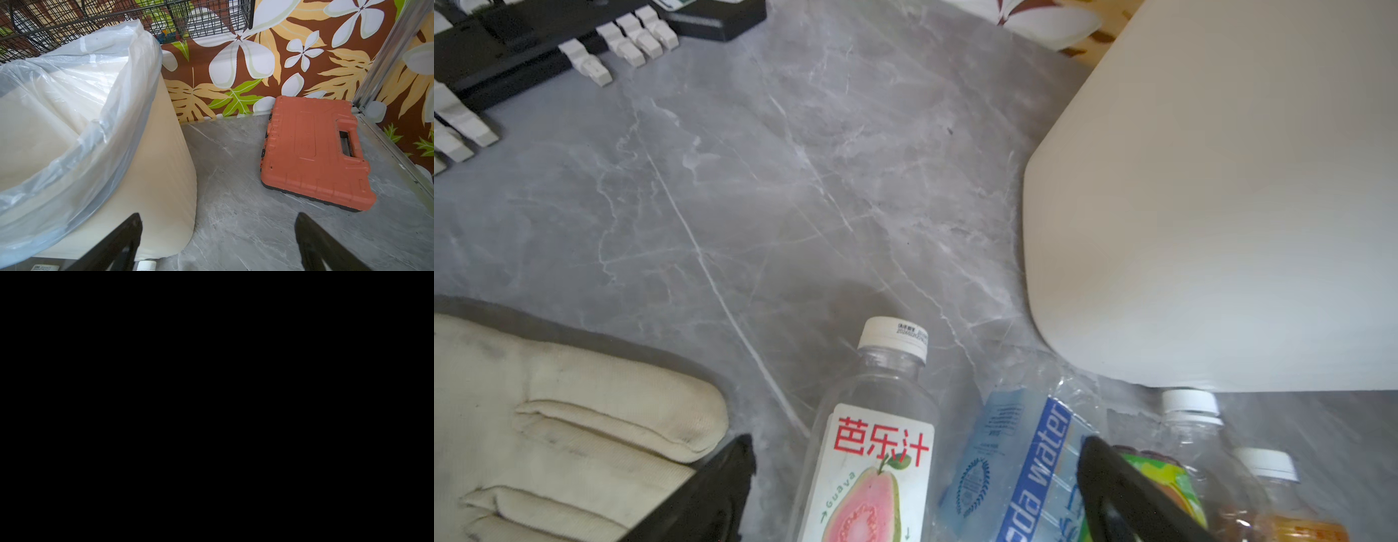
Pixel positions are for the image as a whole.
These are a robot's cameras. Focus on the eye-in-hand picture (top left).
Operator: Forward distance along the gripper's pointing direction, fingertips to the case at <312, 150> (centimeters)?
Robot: 22 centimeters
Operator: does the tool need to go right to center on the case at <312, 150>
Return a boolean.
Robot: true
